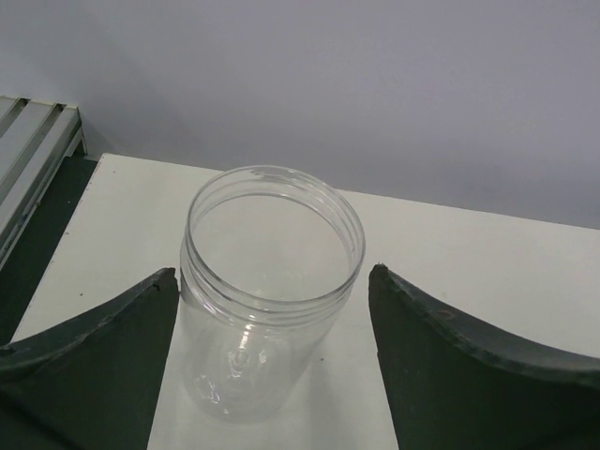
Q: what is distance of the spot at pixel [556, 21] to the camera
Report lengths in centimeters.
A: 30.3 centimeters, roughly.
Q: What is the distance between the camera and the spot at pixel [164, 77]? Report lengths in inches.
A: The depth is 12.9 inches.
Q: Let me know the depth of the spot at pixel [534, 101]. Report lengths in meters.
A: The depth is 0.352 meters.
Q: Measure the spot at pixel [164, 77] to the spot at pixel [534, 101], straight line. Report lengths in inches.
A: My estimate is 12.2 inches.
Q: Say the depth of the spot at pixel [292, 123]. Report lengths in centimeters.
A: I'd estimate 36.2 centimeters.
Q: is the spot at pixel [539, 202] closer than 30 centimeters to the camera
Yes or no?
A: no
